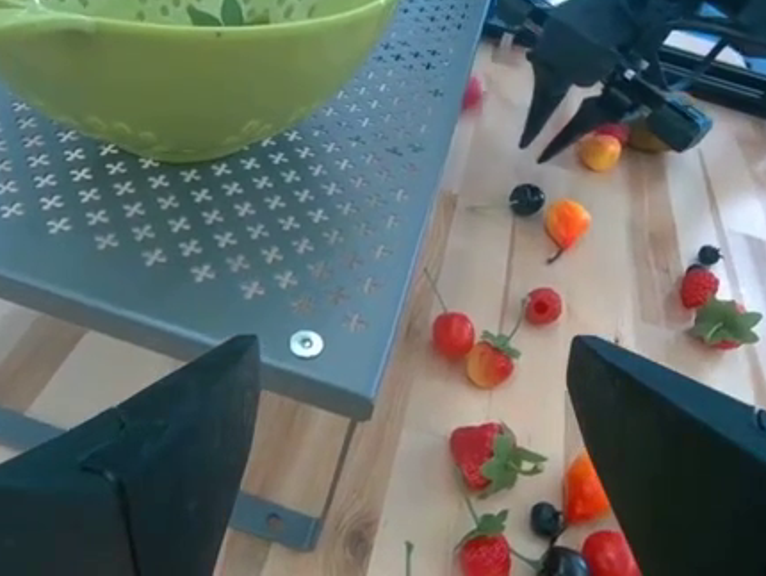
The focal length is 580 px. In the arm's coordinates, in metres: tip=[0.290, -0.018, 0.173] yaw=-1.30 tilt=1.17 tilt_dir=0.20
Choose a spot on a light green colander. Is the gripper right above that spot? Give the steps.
Light green colander: pixel (177, 40)
Where the gripper would land: below the image
Gap right in the image ≈ -0.058 m
Gap up in the image ≈ 0.057 m
Image right, in the arm's axes = (cos(yaw), sin(yaw)) = (cos(-1.30), sin(-1.30)) = (0.267, -0.964)
Image up, in the arm's axes = (-sin(yaw), cos(yaw)) = (0.964, 0.267)
Move = gap right × image right + gap up × image up = -0.058 × (0.267, -0.964) + 0.057 × (0.964, 0.267) = (0.039, 0.071) m
Target = tip + move = (0.290, -0.018) + (0.039, 0.071) = (0.329, 0.053) m
Distance to move = √(0.039² + 0.071²) = 0.081 m
Lined up (within 0.02 m)? 0.081 ≥ 0.02, so no
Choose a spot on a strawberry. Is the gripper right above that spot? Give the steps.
Strawberry: pixel (494, 460)
Where the gripper would land: below the image
Gap right in the image ≈ 0.079 m
Gap up in the image ≈ 0.071 m
Image right, in the arm's axes = (cos(yaw), sin(yaw)) = (cos(-1.30), sin(-1.30)) = (0.267, -0.964)
Image up, in the arm's axes = (-sin(yaw), cos(yaw)) = (0.964, 0.267)
Move = gap right × image right + gap up × image up = 0.079 × (0.267, -0.964) + 0.071 × (0.964, 0.267) = (0.090, -0.057) m
Target = tip + move = (0.290, -0.018) + (0.090, -0.057) = (0.380, -0.075) m
Distance to move = √(0.090² + (-0.057)²) = 0.107 m
Lined up (within 0.02 m)? 0.107 ≥ 0.02, so no
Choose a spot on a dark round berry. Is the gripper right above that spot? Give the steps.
Dark round berry: pixel (524, 198)
Where the gripper would land: below the image
Gap right in the image ≈ 0.131 m
Gap up in the image ≈ 0.282 m
Image right, in the arm's axes = (cos(yaw), sin(yaw)) = (cos(-1.30), sin(-1.30)) = (0.267, -0.964)
Image up, in the arm's axes = (-sin(yaw), cos(yaw)) = (0.964, 0.267)
Move = gap right × image right + gap up × image up = 0.131 × (0.267, -0.964) + 0.282 × (0.964, 0.267) = (0.307, -0.051) m
Target = tip + move = (0.290, -0.018) + (0.307, -0.051) = (0.597, -0.069) m
Distance to move = √(0.307² + (-0.051)²) = 0.311 m
Lined up (within 0.02 m)? 0.311 ≥ 0.02, so no
